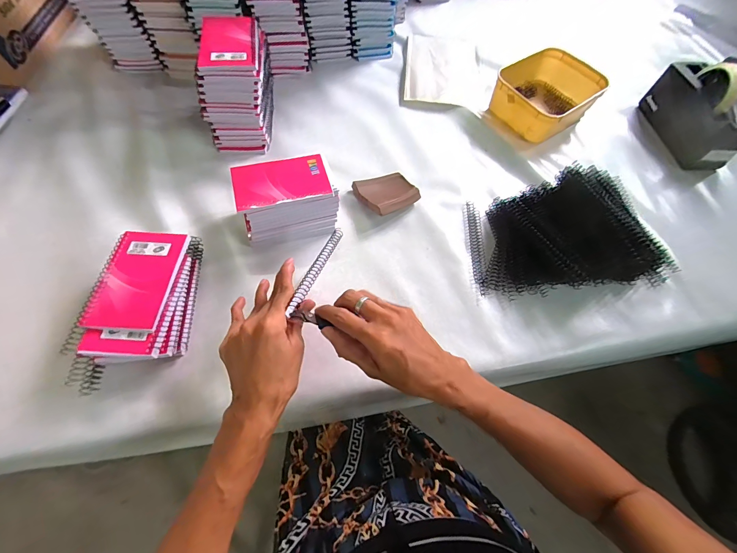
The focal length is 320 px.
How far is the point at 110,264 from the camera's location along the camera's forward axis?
0.397 meters

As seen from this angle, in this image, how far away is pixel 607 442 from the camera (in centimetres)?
125.5

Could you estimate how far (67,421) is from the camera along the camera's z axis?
36.6cm

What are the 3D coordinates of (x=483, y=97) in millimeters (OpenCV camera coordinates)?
(246, -383, 688)

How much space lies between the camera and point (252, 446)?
270 mm

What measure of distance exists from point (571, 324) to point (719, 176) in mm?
497

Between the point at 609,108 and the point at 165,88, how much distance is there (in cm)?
99.7

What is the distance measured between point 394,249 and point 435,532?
0.358 m

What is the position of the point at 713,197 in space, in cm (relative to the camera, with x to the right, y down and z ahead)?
(63.0, -14.5, 58.7)

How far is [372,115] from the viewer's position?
65.6 centimetres

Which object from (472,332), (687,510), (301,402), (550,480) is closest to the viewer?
(550,480)

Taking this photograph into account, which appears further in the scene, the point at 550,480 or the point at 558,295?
the point at 558,295

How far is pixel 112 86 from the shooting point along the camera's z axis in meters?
0.641

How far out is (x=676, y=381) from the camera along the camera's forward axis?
124.9 centimetres

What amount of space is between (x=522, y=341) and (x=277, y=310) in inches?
12.98

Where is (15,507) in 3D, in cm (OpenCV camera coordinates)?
(-108.2, 70.9, 98.5)

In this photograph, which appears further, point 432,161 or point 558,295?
point 432,161

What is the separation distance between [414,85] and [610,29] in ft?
2.379

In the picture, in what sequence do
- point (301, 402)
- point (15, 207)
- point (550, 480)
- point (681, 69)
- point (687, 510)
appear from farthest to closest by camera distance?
point (687, 510)
point (681, 69)
point (15, 207)
point (301, 402)
point (550, 480)

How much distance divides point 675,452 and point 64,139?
78.46 inches

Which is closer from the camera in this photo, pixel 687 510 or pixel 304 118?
pixel 304 118

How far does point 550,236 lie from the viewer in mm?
459

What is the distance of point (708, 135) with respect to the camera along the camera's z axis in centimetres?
59.1
